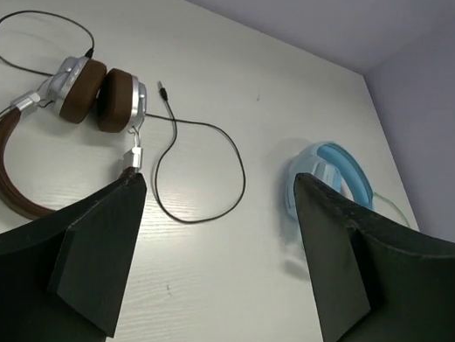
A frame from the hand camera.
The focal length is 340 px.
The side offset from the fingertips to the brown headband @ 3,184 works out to 21.0 cm to the left.
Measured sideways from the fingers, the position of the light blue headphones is 14.2 cm to the right.
